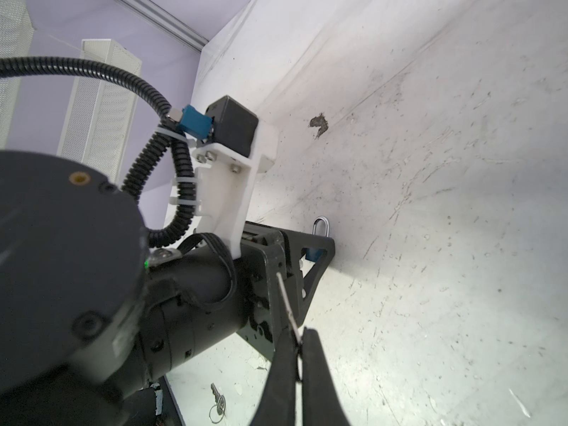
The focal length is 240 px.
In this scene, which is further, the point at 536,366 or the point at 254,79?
the point at 254,79

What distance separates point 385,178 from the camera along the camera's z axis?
0.638ft

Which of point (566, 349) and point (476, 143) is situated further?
point (476, 143)

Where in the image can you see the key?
[286, 302]

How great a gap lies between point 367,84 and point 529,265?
0.593 feet

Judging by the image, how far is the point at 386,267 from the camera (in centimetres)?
18.3

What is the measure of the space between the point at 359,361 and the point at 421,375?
0.154 ft

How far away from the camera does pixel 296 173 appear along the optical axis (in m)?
0.282

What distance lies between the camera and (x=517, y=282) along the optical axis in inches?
4.95

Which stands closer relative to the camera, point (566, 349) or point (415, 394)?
point (566, 349)

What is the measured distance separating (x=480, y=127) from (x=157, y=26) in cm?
78.9

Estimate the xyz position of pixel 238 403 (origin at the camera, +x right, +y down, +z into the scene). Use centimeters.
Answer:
(-5.3, 21.2, 29.4)

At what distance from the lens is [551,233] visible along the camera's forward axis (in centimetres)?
11.8

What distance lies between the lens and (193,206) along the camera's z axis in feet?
0.470

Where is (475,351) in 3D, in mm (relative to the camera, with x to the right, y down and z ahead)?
(112, 75, 135)

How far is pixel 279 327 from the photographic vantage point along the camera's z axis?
13.7cm

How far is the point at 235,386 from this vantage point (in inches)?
11.98

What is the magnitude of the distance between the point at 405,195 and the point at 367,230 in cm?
4.1
